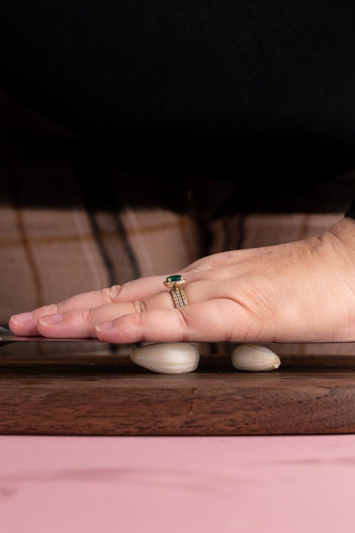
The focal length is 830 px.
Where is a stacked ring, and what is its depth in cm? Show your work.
Position in the image: (177, 290)
Edges: (172, 275), (182, 306)
Apparent size = sqrt((182 - 172)^2 + (306 - 275)^2) = 33 px
Physical size ≈ 1.5 cm
Depth = focal length * physical size / apparent size = 830 * 1.5 / 33 = 37.7 cm
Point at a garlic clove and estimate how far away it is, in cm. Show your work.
Position in the image: (167, 357)
Edges: (130, 355), (199, 358)
Apparent size = sqrt((199 - 130)^2 + (358 - 355)^2) = 69 px
Physical size ≈ 3.0 cm
Depth = focal length * physical size / apparent size = 830 * 3.0 / 69 = 36.1 cm
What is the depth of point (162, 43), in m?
0.40
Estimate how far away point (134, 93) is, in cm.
42.9
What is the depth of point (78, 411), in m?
0.31
